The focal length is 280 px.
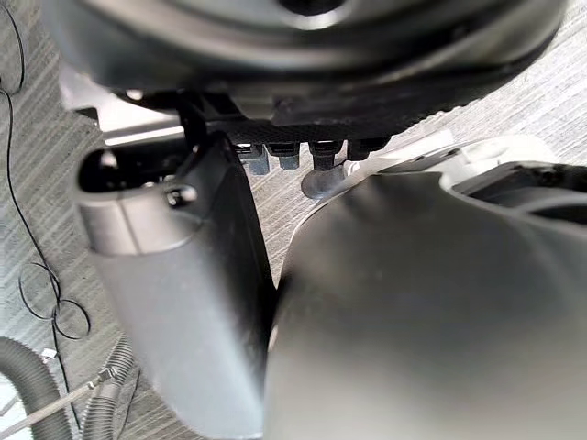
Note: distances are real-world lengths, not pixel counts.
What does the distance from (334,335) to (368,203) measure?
54 mm

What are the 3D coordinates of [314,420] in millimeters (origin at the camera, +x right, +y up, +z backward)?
(4, -49, -70)

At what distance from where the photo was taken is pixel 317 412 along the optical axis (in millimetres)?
71

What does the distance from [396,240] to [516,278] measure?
3.0 cm

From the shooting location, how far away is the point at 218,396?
0.062 metres

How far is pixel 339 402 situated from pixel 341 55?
0.077m

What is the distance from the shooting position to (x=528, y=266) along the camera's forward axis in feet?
0.230

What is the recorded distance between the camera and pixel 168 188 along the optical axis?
45mm

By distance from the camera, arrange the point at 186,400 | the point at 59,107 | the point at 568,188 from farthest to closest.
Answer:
the point at 59,107
the point at 568,188
the point at 186,400

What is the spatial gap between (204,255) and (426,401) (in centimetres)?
6.0

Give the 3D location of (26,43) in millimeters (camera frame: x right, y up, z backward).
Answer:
(-707, 472, -694)

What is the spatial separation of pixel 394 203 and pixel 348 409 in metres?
0.067

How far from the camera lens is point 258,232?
7.1 centimetres

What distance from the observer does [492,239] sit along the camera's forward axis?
0.079 m

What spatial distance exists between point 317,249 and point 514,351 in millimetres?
54

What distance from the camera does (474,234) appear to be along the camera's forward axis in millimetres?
83

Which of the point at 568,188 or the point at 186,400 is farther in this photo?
the point at 568,188

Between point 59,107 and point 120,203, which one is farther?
point 59,107

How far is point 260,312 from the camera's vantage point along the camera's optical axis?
0.215 ft

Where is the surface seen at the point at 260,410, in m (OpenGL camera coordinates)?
(-0.009, -0.043, -0.065)

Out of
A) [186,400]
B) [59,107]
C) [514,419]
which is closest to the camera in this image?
[514,419]

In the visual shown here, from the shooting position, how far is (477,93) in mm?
55

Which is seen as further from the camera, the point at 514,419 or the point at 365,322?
the point at 365,322
